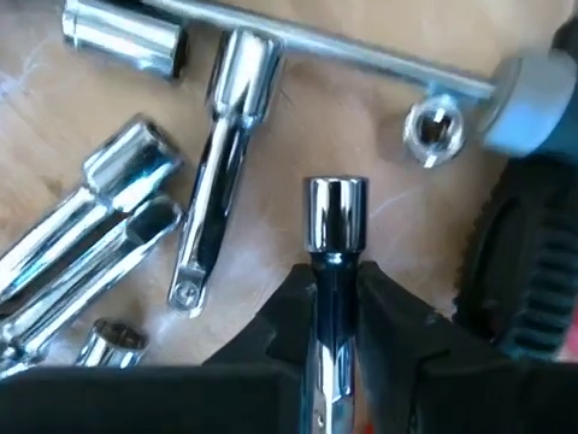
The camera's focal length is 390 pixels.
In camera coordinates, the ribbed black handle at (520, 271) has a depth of 8.7 centimetres.
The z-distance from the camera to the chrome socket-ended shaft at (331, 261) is 9.6 centimetres.
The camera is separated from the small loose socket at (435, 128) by 9.1 centimetres.
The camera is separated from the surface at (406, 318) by 7.1 centimetres.
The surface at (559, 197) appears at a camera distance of 8.8 centimetres.
